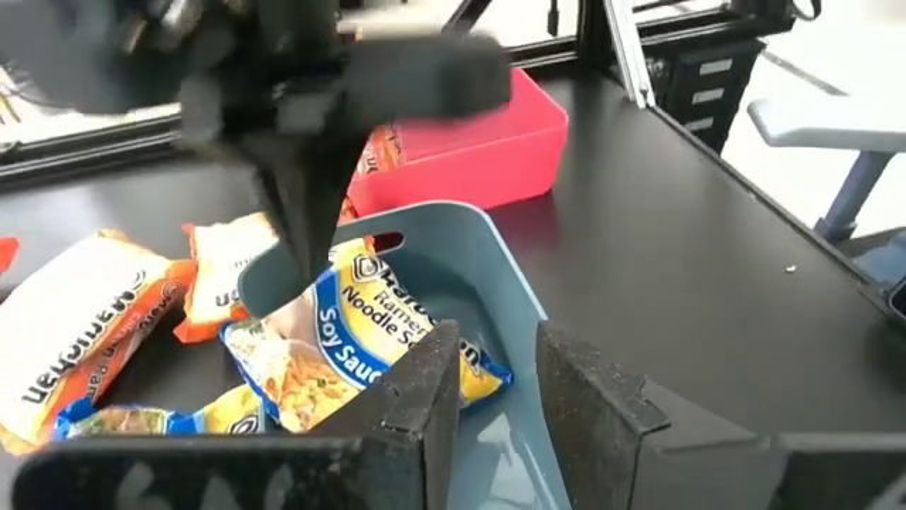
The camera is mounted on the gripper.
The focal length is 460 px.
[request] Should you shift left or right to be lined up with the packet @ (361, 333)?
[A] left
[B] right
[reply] [A] left
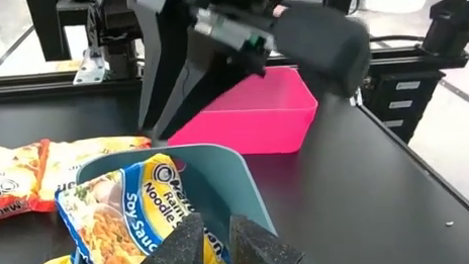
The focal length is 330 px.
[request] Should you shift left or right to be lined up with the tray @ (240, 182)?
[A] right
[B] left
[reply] [A] right
